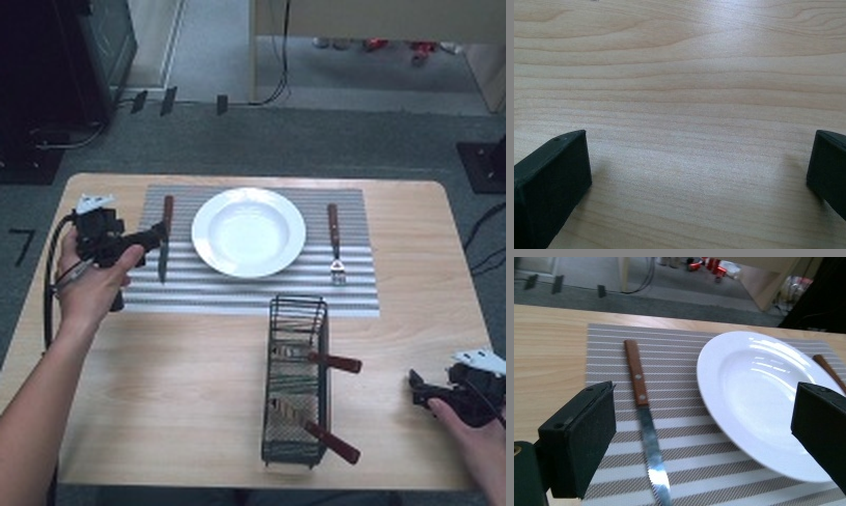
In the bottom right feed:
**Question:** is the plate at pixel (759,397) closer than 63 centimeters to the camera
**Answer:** yes

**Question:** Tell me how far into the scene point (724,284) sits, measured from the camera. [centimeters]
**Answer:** 206.0 centimeters

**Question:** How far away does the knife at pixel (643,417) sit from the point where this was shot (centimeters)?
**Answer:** 23.4 centimeters

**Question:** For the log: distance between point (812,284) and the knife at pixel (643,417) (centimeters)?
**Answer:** 152.3 centimeters

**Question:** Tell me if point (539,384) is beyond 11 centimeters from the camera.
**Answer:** yes

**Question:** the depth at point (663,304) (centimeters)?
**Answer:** 159.7 centimeters

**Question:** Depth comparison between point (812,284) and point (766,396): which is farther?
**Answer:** point (812,284)

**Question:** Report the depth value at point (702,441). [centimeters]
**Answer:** 23.8 centimeters

